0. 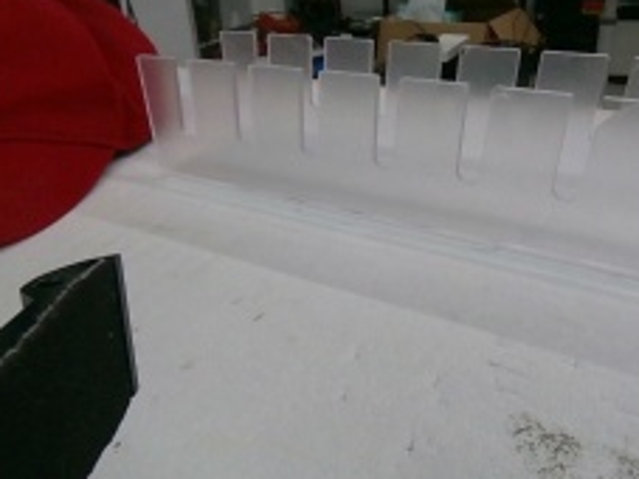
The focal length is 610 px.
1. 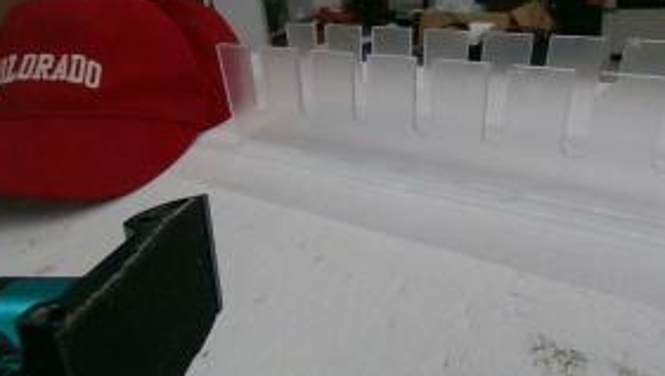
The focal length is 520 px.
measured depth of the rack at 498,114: 0.24 m.
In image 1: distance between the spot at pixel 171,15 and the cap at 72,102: 0.10 m.
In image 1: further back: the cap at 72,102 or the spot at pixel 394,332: The cap at 72,102.
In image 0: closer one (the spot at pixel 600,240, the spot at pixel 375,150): The spot at pixel 600,240.
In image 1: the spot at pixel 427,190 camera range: 0.27 m.
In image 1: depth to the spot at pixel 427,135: 0.27 m.
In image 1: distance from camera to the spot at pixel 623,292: 0.18 m.
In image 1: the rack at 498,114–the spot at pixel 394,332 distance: 0.12 m.
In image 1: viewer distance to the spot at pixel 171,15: 0.39 m.
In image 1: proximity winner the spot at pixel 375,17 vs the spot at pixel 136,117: The spot at pixel 136,117.
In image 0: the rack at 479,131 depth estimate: 0.23 m.
